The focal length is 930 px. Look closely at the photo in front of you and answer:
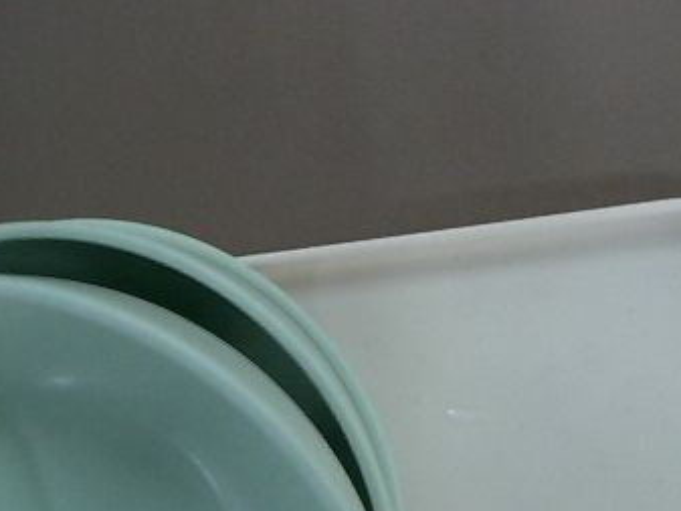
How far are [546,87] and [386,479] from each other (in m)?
0.111

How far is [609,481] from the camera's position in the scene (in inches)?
9.64

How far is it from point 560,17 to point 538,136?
0.105 feet

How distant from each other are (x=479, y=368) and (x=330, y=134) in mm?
73

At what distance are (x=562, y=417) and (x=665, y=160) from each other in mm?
71

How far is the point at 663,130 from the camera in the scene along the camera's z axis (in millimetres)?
242

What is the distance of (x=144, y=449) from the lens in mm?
212

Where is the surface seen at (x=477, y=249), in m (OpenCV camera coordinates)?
(0.036, -0.002, 0.245)

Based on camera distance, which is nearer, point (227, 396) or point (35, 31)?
point (227, 396)

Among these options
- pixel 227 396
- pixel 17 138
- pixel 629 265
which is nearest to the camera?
pixel 227 396

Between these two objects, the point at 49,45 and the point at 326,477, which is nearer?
the point at 326,477

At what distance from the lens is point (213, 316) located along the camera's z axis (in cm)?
24.8

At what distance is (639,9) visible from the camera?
0.241 m

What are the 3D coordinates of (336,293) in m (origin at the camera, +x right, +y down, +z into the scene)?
(-0.001, 0.010, 0.251)

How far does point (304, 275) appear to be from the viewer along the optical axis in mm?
251

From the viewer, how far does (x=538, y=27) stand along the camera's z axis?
0.801ft

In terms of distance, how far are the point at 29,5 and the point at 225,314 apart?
106mm

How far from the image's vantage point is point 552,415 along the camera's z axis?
0.246 m

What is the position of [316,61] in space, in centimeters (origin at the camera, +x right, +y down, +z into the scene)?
(-0.7, -5.3, 25.2)

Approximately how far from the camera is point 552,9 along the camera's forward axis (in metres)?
0.244

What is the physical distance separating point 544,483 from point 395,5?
13.1 centimetres

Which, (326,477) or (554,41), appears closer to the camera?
(326,477)

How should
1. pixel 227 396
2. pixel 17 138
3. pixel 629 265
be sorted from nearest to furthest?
pixel 227 396 < pixel 629 265 < pixel 17 138
